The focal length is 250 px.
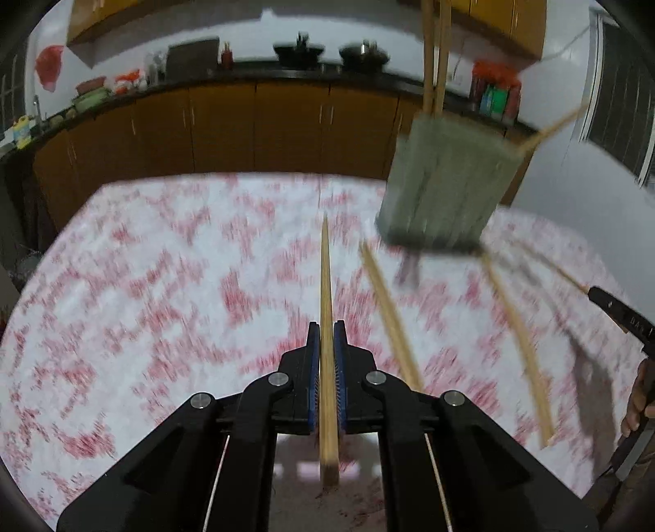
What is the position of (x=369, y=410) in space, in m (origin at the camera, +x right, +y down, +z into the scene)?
(0.012, 0.042, 0.065)

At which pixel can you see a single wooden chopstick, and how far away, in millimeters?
(326, 286), 160 millimeters

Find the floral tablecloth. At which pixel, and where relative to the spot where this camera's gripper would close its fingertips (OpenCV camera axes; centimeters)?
[163,286], offset (-14.6, -1.6, 6.1)

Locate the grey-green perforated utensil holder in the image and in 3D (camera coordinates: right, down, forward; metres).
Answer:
(446,188), at (0.116, -0.075, 0.219)

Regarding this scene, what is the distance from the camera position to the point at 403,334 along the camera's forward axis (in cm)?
19.1

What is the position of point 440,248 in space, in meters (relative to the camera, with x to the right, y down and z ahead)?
(0.133, -0.021, 0.276)

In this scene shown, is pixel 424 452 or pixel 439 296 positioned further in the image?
pixel 439 296

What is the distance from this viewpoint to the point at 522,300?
0.234m

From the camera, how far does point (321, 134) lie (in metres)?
1.226

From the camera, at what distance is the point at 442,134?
6.89 inches

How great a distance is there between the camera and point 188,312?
179 millimetres

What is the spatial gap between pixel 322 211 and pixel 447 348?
206 mm

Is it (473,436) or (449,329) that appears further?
(449,329)

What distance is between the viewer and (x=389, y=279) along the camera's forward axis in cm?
23.3

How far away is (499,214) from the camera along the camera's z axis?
394 mm

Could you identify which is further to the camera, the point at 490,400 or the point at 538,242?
the point at 538,242

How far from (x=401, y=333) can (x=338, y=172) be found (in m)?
1.344

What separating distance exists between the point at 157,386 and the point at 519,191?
2.214 m

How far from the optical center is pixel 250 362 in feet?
0.525

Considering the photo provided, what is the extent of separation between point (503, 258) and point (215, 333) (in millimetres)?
357
